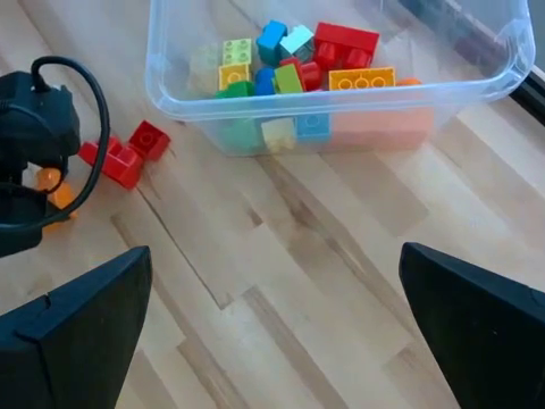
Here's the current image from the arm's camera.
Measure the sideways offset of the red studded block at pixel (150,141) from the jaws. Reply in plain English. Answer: For the fingers to line up with the red studded block at pixel (150,141), the hand should shift 11.9 centimeters left.
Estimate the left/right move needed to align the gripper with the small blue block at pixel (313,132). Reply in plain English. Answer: The side-to-side move that centers the gripper on the small blue block at pixel (313,132) is 4.4 centimeters right.
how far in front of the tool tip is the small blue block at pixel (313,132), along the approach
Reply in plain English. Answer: Moving straight along its axis, the tool tip reaches the level of the small blue block at pixel (313,132) after 22.2 centimeters.
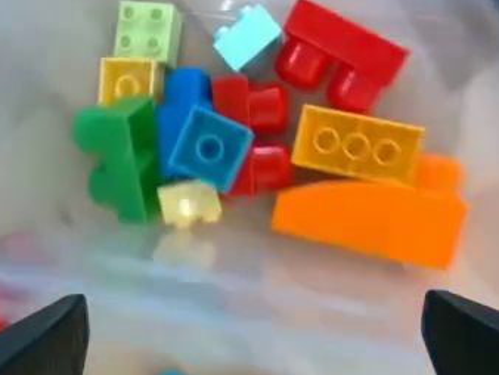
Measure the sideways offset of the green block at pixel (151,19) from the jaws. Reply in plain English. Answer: For the fingers to line up with the green block at pixel (151,19), the hand should shift 5.0 centimeters left.
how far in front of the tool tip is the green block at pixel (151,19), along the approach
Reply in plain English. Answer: Moving straight along its axis, the tool tip reaches the level of the green block at pixel (151,19) after 19.8 centimeters.
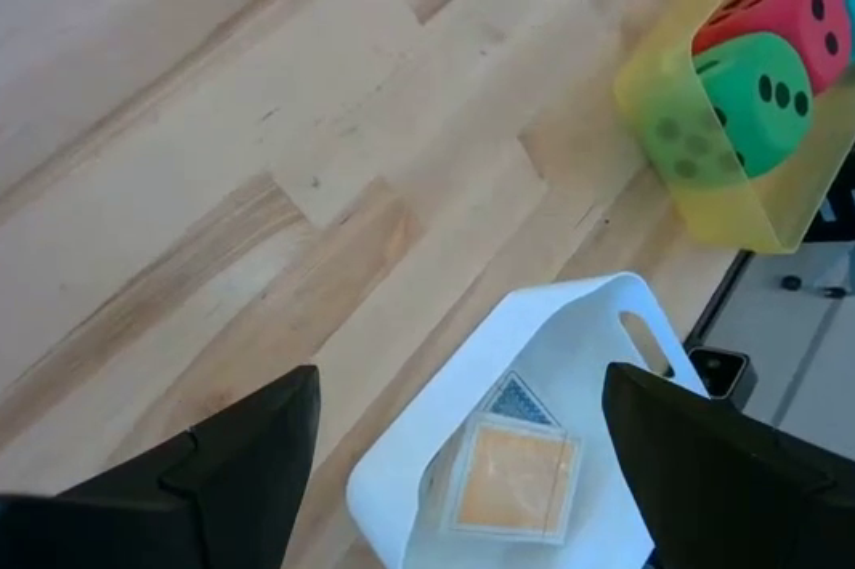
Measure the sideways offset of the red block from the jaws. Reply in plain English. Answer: For the fingers to line up with the red block, the hand should shift 26.0 centimeters right.
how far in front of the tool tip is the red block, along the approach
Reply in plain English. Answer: Moving straight along its axis, the tool tip reaches the level of the red block after 30.5 centimeters.
